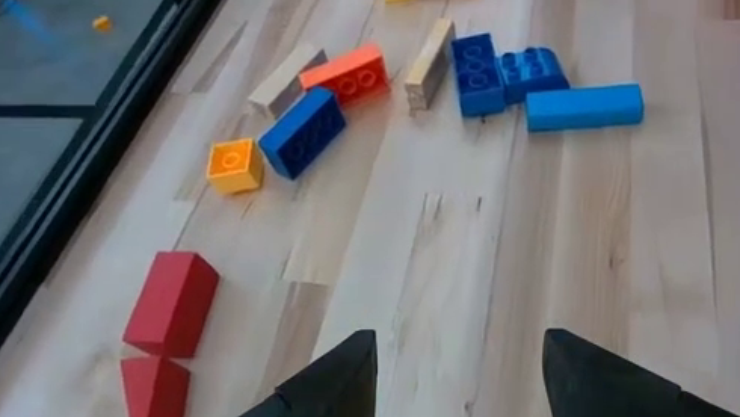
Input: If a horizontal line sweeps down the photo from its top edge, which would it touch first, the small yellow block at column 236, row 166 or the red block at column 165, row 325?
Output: The small yellow block
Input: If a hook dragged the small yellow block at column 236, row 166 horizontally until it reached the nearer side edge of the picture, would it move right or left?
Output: Left
